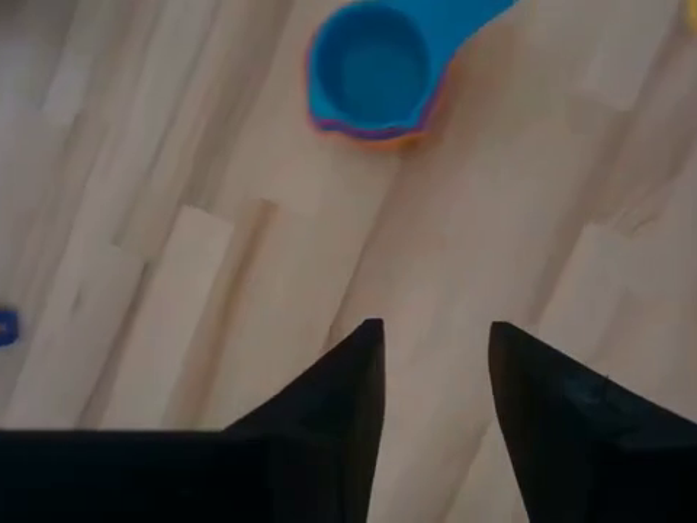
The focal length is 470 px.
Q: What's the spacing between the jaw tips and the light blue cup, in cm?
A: 23.0 cm
